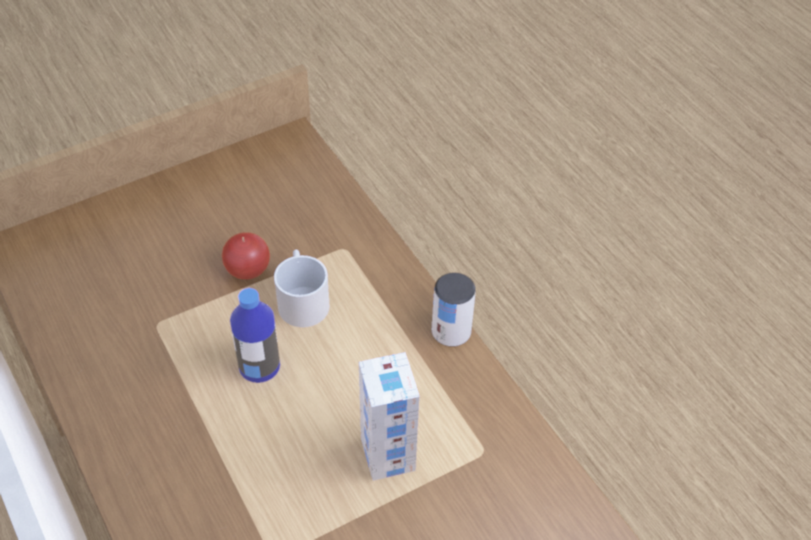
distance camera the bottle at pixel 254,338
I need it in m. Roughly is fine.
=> Roughly 1.6m.
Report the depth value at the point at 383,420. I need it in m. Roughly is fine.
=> Roughly 1.4m from the viewpoint.
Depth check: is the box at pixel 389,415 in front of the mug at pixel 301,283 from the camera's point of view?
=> Yep.
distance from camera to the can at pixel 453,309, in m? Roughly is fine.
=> Estimated at 1.7m.
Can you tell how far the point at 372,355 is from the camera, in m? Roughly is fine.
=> Around 1.7m.
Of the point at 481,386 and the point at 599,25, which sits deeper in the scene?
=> That's the point at 599,25.
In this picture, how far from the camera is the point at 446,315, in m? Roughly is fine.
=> That's 1.7m.
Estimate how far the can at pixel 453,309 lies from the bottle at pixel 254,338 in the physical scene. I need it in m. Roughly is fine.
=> ~0.3m
